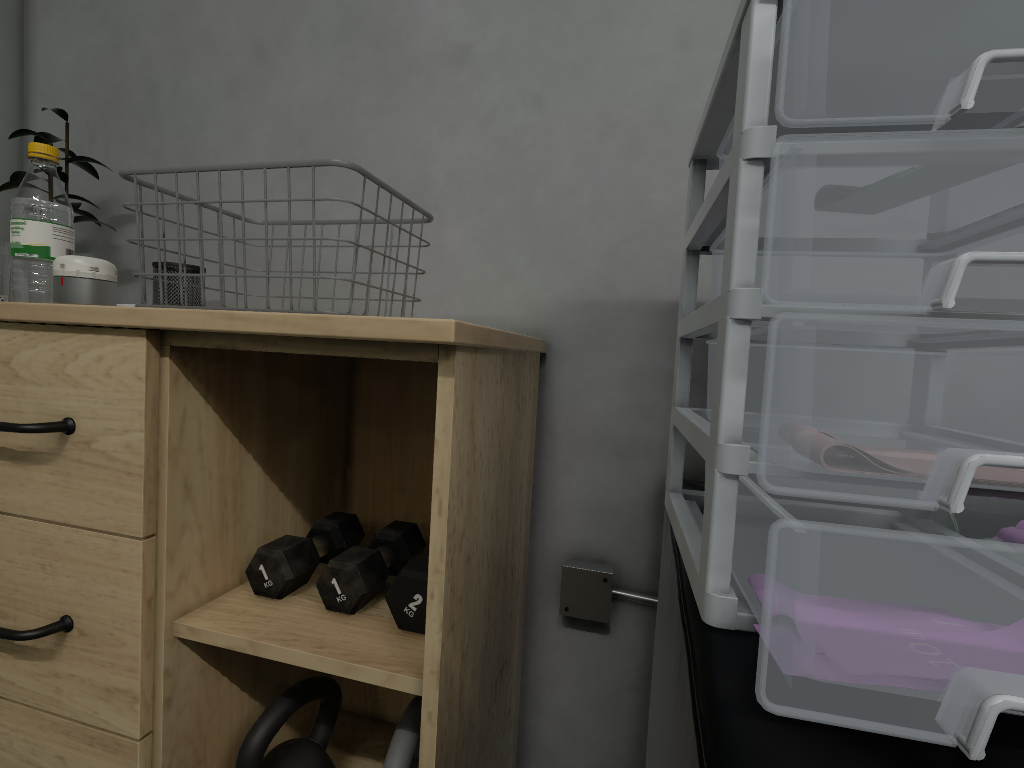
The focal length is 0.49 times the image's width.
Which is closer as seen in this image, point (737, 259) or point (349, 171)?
point (737, 259)

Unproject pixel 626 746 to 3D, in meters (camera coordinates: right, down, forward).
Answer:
(0.190, 0.602, 0.860)

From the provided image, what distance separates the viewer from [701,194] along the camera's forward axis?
0.583 m

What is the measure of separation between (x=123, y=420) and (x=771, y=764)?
0.664 m

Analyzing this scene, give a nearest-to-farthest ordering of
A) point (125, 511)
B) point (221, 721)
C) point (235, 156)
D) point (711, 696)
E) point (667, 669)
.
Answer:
point (711, 696)
point (667, 669)
point (125, 511)
point (221, 721)
point (235, 156)

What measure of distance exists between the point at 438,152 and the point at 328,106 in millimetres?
243

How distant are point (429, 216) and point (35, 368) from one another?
50.1 centimetres

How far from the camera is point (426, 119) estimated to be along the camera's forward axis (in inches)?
35.77

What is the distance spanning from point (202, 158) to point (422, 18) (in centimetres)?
51.6

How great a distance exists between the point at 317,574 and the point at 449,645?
316 millimetres

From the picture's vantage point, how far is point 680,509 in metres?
0.535

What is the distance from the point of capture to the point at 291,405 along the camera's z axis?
0.790m

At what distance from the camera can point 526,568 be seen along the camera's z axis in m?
0.880

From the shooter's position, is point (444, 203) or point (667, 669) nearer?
point (667, 669)

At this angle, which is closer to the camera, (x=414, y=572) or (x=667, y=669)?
(x=667, y=669)

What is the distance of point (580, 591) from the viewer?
83.1 centimetres

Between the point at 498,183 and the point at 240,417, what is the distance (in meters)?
0.547

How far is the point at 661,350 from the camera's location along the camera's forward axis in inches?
32.31

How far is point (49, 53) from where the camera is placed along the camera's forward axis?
1.130 meters

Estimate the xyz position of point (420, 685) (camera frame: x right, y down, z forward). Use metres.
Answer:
(-0.094, 0.310, 0.532)

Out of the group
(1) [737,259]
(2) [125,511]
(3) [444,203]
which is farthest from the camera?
(3) [444,203]

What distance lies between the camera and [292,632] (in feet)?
1.982

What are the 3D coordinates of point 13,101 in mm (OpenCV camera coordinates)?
(-1095, -621, 1137)
